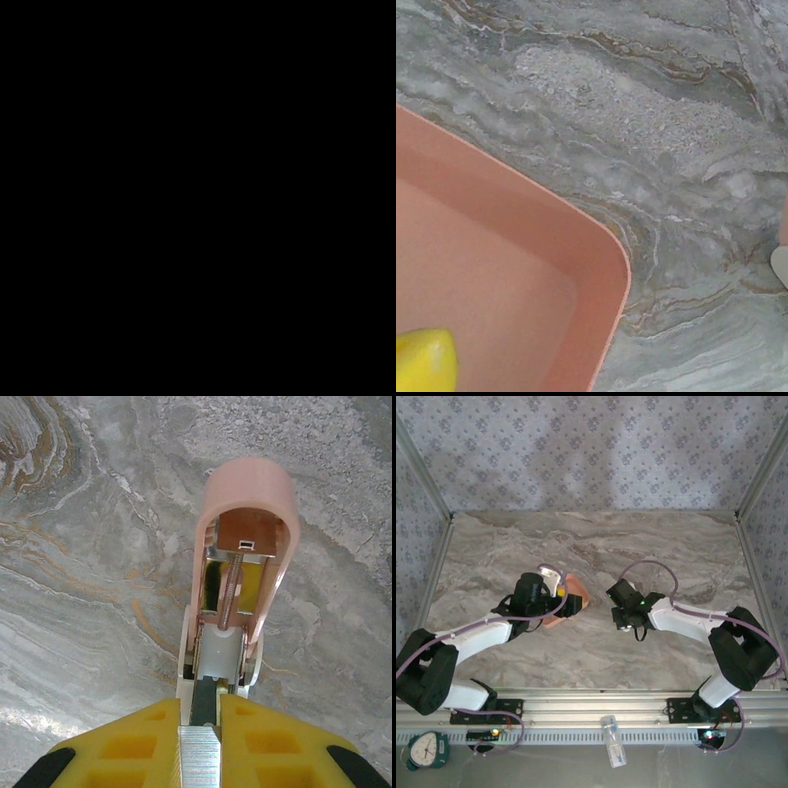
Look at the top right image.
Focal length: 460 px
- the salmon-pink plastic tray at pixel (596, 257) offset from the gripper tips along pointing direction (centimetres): 8.7
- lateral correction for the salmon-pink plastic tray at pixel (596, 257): left
